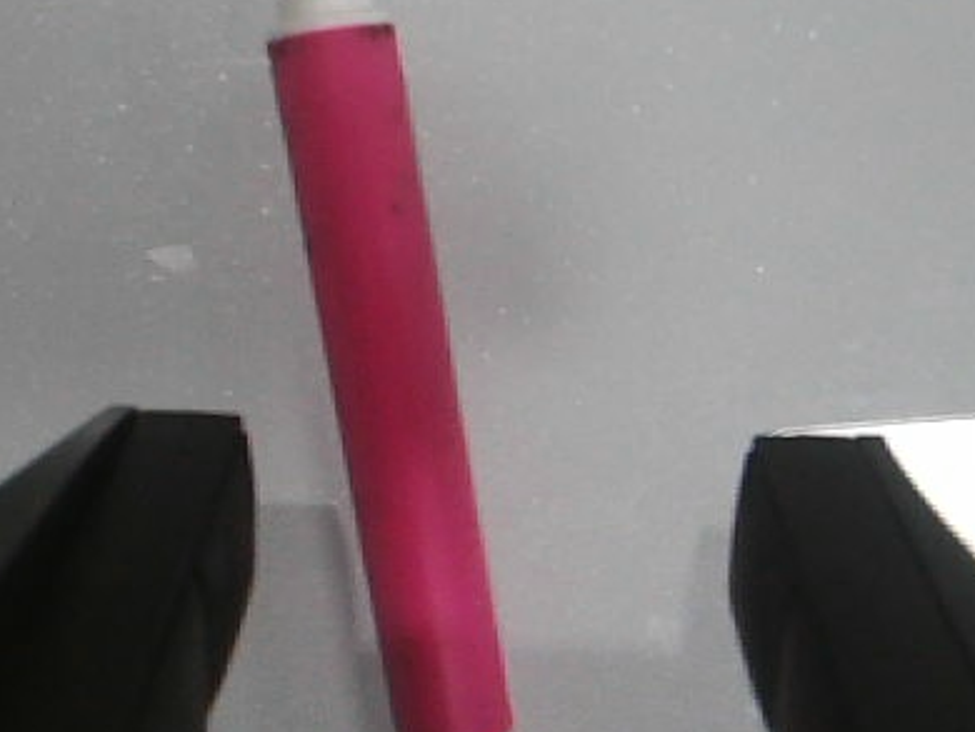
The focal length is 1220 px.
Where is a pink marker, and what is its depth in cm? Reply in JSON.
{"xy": [338, 61], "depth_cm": 14.4}
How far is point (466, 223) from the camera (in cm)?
16.4
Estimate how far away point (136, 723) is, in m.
0.07
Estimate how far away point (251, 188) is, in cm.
16.1
